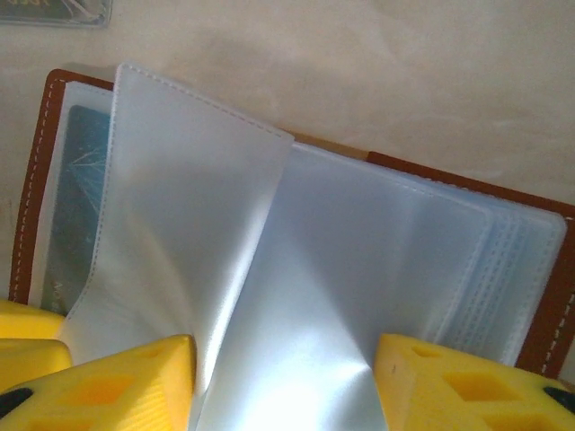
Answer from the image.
Say the depth of pixel (292,17).
3.8 inches
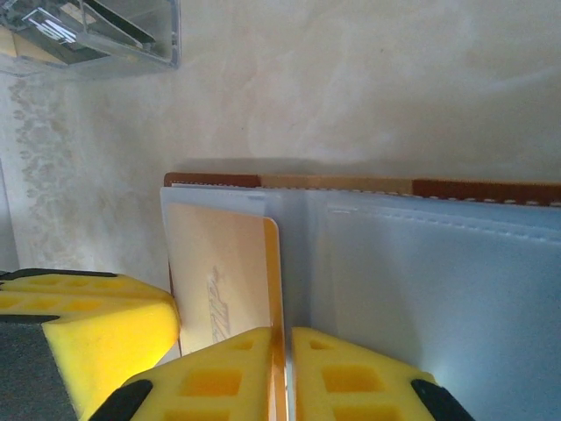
Say the depth of pixel (443,123).
2.6 inches
